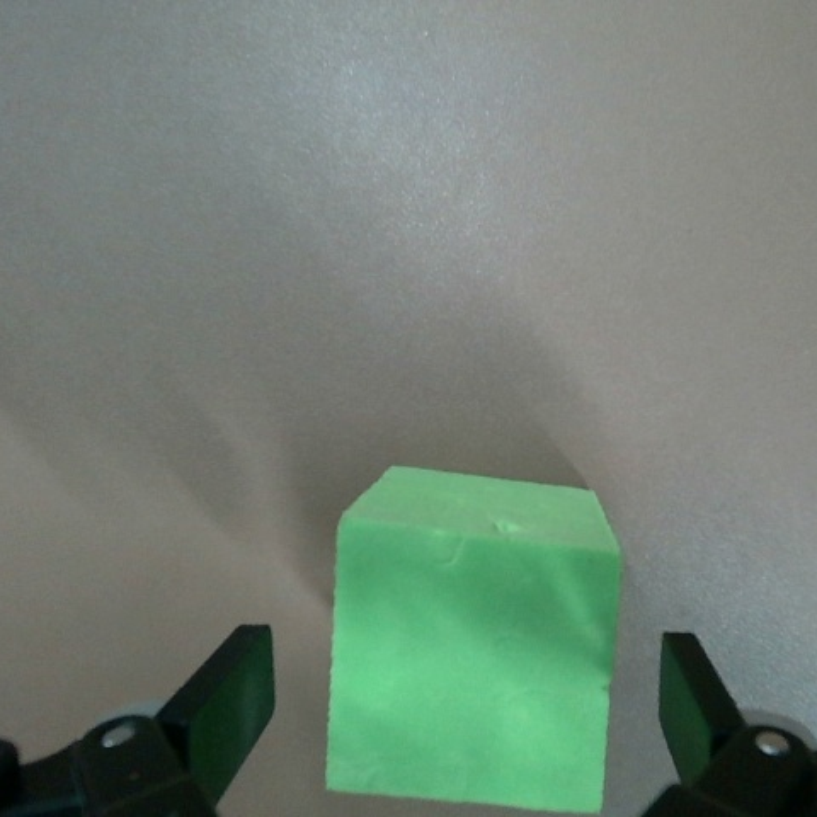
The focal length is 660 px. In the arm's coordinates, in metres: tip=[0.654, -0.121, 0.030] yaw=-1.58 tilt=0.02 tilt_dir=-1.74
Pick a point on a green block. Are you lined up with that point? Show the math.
Green block: at (479, 582)
Going straight down, the gripper lands at: (467, 664)
Error right in the picture ≈ 0.005 m
Error up in the picture ≈ 0.030 m
Picture right, in the arm's axes = (cos(yaw), sin(yaw)) = (cos(-1.58), sin(-1.58)) = (-0.009, -1.000)
Picture up, in the arm's axes = (-sin(yaw), cos(yaw)) = (1.000, -0.009)
Move = error right × picture right + error up × picture up = 0.005 × (-0.009, -1.000) + 0.030 × (1.000, -0.009) = (0.030, -0.005) m
Target = tip + move = (0.654, -0.121) + (0.030, -0.005) = (0.684, -0.126) m
Length of the move = √(0.030² + (-0.005)²) = 0.030 m
Lined up (within 0.02 m)? 0.030 ≥ 0.02, so no
